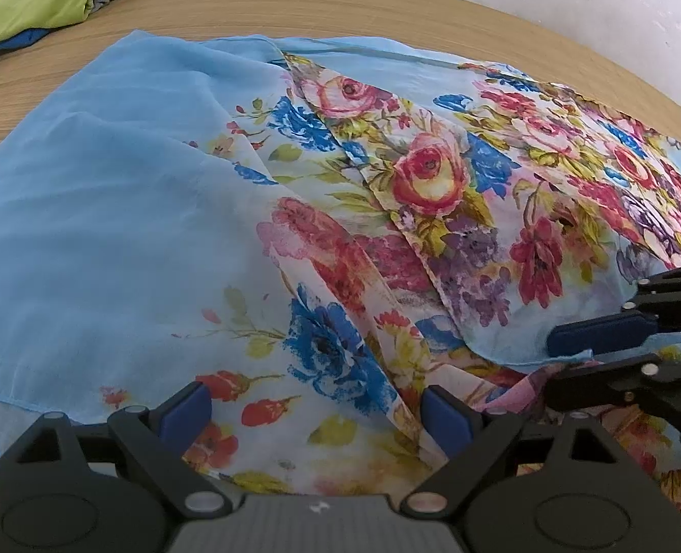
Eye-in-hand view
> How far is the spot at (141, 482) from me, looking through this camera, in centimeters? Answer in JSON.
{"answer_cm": 6}
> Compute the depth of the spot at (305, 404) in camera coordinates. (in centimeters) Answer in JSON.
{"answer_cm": 15}
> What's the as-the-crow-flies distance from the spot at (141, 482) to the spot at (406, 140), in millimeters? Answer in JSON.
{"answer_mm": 253}
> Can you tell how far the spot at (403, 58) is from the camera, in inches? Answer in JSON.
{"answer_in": 13}
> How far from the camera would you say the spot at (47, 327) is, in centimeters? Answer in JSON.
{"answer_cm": 16}
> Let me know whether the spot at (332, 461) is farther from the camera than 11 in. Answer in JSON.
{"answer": false}
